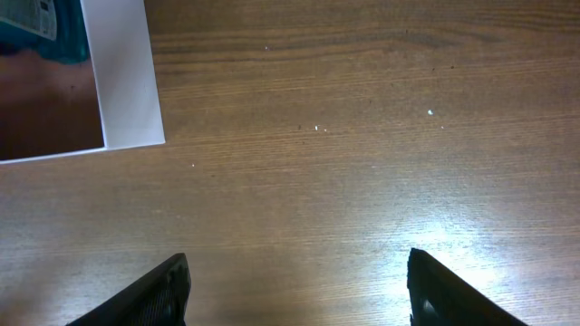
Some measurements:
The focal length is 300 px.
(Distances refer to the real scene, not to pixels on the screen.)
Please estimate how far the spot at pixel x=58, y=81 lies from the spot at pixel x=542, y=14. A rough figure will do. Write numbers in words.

eighteen inches

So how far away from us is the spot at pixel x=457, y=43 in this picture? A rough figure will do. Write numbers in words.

eleven inches

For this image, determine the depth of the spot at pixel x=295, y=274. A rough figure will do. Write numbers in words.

twelve inches

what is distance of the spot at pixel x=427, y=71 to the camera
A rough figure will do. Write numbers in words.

eleven inches

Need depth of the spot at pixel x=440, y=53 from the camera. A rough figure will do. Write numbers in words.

eleven inches

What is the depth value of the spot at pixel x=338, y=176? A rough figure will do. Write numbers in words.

eleven inches

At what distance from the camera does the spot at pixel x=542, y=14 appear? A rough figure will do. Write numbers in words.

ten inches

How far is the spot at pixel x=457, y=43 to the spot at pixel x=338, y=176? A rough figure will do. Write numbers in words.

six inches

